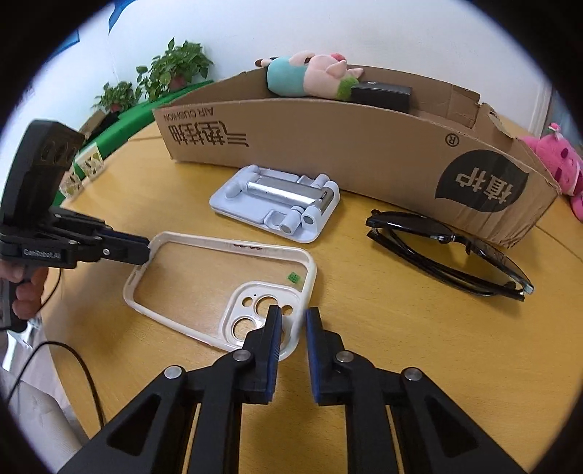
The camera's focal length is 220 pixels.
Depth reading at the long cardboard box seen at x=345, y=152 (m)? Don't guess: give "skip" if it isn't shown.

The long cardboard box seen at x=345, y=152 sits about 0.156m away.

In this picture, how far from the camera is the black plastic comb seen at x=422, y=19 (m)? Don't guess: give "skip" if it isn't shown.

skip

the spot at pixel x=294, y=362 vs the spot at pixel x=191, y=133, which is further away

The spot at pixel x=191, y=133 is more distant.

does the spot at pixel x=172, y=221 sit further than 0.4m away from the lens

no

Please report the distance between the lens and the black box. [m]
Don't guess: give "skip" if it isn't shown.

0.283m, roughly.

